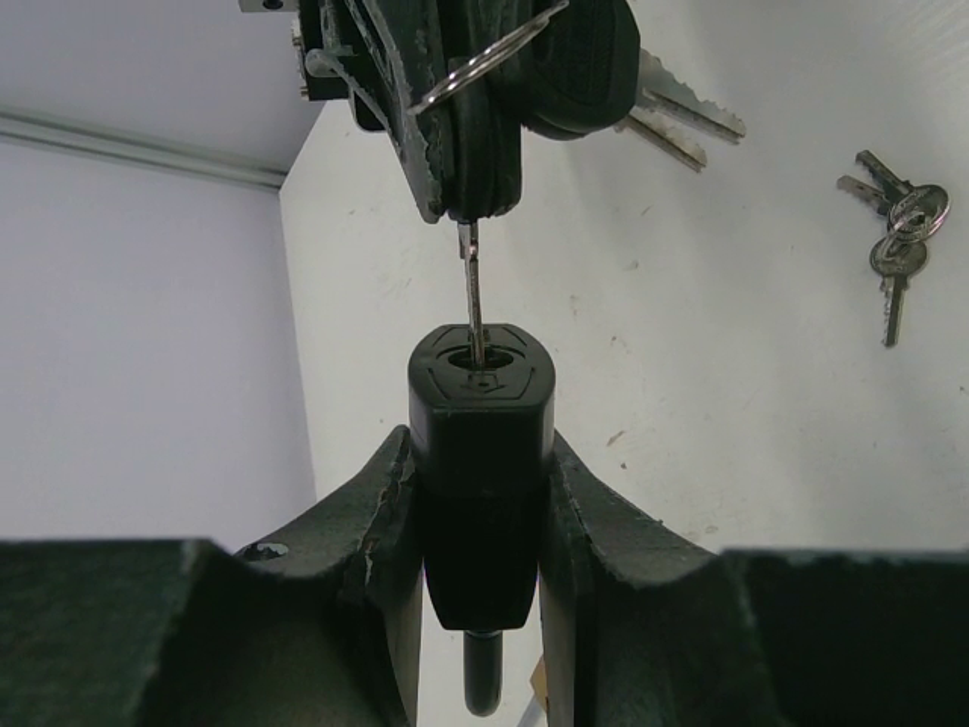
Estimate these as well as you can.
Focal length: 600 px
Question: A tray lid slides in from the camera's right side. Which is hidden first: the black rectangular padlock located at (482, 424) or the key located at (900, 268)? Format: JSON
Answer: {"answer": "the key"}

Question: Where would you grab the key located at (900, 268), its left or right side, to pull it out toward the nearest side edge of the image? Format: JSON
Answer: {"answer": "right"}

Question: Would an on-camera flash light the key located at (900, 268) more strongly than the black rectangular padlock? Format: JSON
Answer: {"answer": "no"}

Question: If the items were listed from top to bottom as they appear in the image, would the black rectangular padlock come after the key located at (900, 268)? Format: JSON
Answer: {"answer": "yes"}

